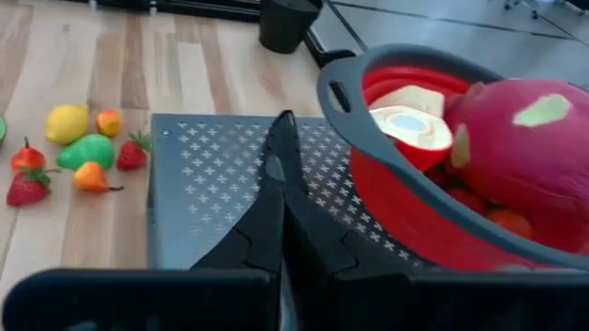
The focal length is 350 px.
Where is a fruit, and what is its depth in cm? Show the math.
Position in the image: (68, 116)
Endpoints: (66, 104), (66, 144)
Size in pixels = 144 - 104 = 40 px
Actual size ≈ 4.6 cm
Distance = focal length · actual size / size in pixels = 350 · 4.6 / 40 = 40.2 cm
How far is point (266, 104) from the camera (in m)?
0.554
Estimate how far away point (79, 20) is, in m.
0.592
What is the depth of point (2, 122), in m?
0.370
